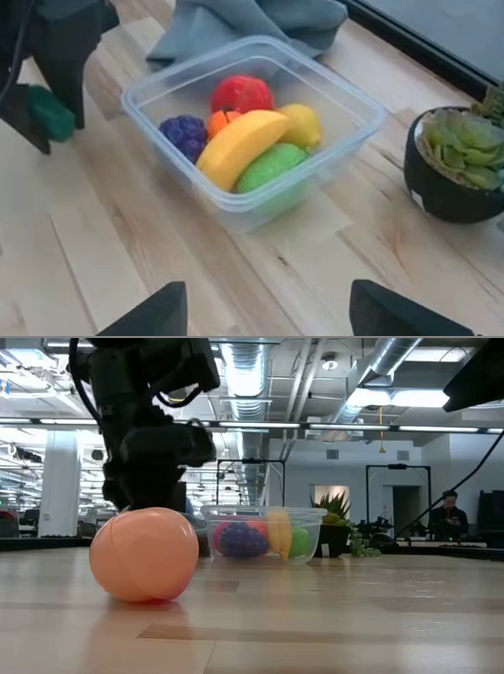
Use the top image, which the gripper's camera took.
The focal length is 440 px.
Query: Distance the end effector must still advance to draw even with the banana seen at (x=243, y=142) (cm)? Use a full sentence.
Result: The fingertips would draw even with the banana seen at (x=243, y=142) after a forward move of 23.7 cm.
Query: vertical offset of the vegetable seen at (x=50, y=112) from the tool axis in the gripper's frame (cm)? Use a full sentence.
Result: In the tool frame, the up-or-down offset from the tool line to the vegetable seen at (x=50, y=112) is 1.2 cm up.
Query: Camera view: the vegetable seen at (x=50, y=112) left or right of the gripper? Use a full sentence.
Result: The vegetable seen at (x=50, y=112) is positioned to the gripper's left.
